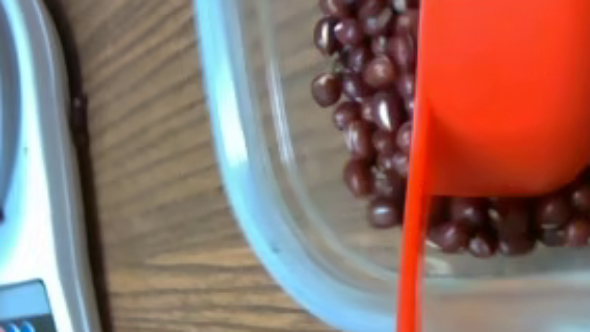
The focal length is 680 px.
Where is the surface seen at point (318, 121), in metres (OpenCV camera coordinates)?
(0.005, -0.009, 0.135)

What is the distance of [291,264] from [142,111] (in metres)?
0.185

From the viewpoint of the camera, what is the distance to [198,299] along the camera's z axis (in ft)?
0.860

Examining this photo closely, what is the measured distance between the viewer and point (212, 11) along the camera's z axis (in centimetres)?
12.9

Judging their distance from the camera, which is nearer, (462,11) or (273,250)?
(462,11)

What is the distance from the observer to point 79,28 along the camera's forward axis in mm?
321

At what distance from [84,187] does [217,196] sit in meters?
0.092

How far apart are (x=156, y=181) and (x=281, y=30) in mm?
158

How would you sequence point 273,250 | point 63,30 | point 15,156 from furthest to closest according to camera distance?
point 63,30 → point 15,156 → point 273,250

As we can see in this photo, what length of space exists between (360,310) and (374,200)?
1.17 inches

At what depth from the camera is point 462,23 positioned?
93 millimetres

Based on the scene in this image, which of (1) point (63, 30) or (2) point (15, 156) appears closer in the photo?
(2) point (15, 156)

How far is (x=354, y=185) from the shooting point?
13.2 centimetres

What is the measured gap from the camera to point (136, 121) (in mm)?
291

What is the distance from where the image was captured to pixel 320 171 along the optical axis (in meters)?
0.130

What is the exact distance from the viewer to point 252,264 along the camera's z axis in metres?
0.240

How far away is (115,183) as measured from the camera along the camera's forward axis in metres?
0.302

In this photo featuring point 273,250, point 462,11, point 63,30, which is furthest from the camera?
point 63,30

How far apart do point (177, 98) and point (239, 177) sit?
0.152 m

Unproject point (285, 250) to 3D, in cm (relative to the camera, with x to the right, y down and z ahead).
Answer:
(-0.1, 1.4, 11.7)

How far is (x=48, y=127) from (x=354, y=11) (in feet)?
0.658

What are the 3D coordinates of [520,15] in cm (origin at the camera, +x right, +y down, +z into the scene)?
(3.2, -2.1, 9.1)
